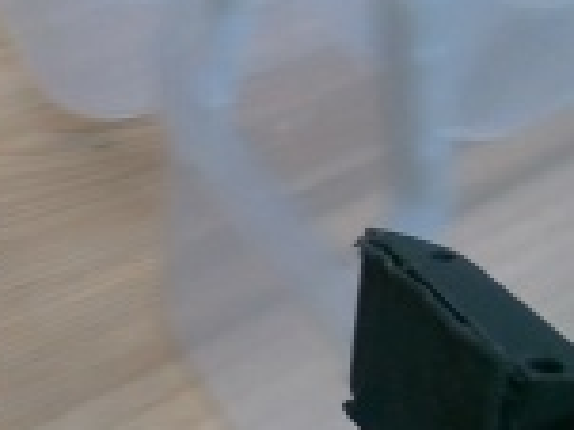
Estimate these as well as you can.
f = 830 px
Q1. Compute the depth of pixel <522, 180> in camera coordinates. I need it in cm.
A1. 31.8

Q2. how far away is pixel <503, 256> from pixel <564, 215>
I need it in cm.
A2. 3.1

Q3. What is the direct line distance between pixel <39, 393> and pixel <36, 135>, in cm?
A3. 10.4

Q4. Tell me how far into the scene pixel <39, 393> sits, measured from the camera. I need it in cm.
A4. 23.2

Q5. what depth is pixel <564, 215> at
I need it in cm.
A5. 31.1

